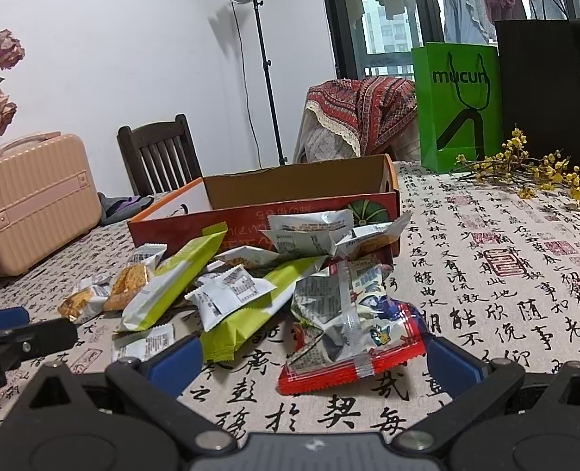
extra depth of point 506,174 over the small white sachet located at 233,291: 239 millimeters
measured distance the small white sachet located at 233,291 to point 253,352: 49 millimeters
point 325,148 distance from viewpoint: 1256 millimeters
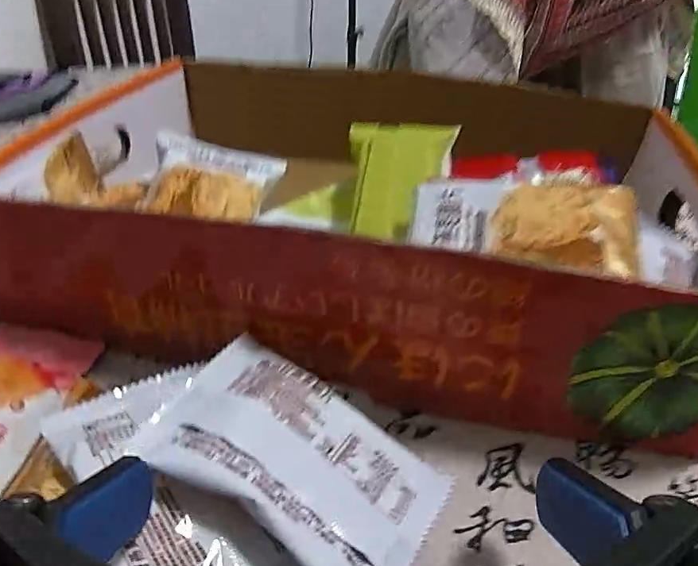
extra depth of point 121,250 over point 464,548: 35 millimeters
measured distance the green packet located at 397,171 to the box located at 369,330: 94 millimeters
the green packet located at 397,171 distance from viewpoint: 255 millimeters
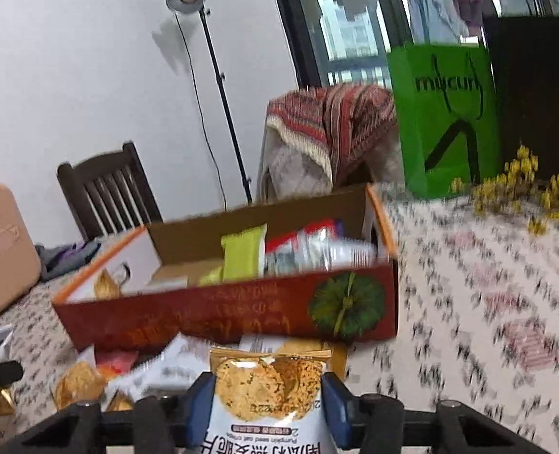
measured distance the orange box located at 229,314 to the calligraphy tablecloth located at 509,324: 231 millimeters
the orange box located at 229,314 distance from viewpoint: 273 millimeters
